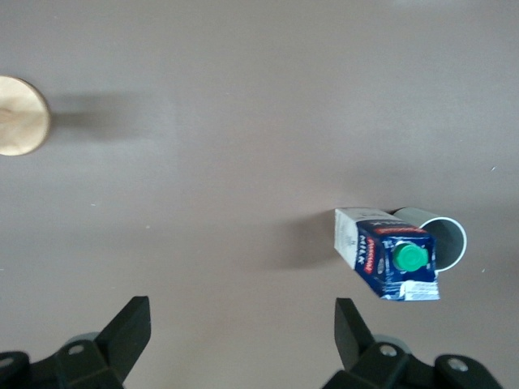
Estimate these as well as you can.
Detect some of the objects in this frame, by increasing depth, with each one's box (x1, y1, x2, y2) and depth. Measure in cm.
- blue milk carton: [335, 208, 440, 301]; 35.3 cm
- round wooden disc: [0, 76, 50, 156]; 50.4 cm

